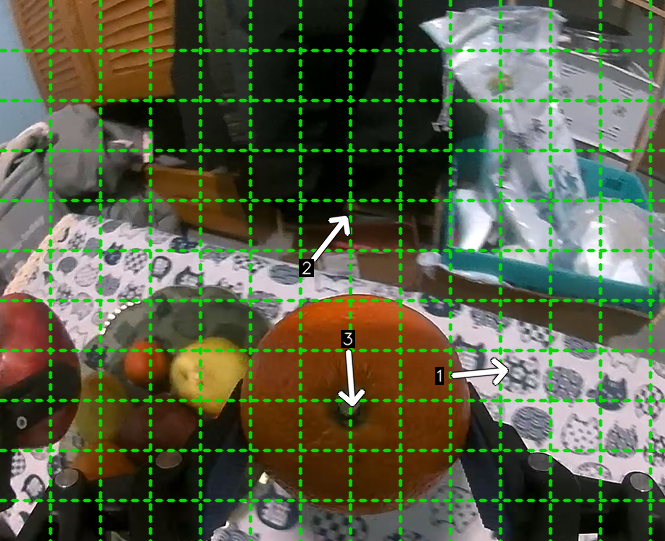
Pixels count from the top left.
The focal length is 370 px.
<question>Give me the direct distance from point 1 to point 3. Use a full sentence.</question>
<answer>Measured in 3D, the distance from point 1 to point 3 is 0.272 meters.</answer>
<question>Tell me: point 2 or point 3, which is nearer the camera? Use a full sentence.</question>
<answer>Of the two, point 2 and point 3, the one nearest the camera is point 3.</answer>
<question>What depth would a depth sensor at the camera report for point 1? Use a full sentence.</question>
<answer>The estimated depth of point 1 from the camera is 0.292 meters.</answer>
